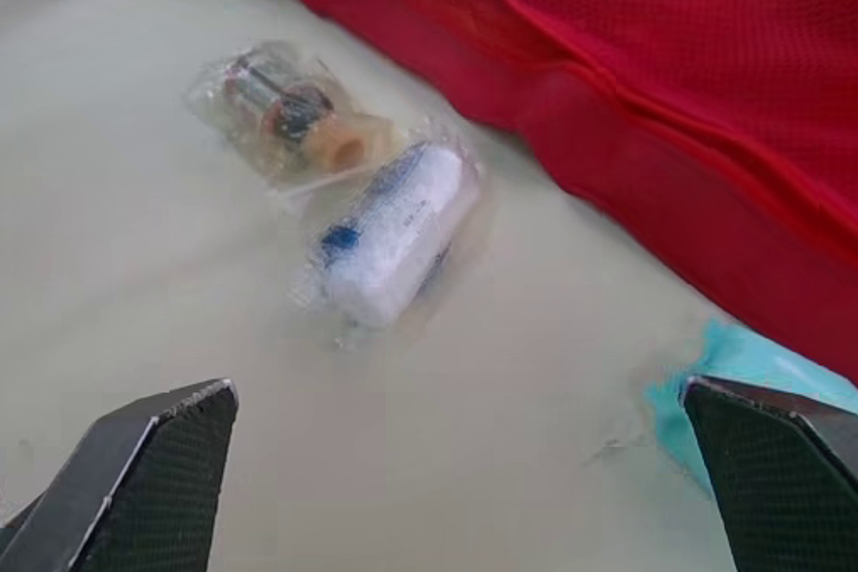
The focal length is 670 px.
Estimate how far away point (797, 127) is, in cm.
23.5
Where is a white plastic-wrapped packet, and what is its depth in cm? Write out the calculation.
Pixel: (271, 95)
Endpoints: (250, 165), (330, 73)
Apparent size = sqrt((330 - 250)^2 + (165 - 73)^2) = 122 px
True size: about 4.5 cm
Depth = focal length * true size / apparent size = 670 * 4.5 / 122 = 24.7 cm
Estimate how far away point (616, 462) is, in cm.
18.7
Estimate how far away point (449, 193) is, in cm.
21.5
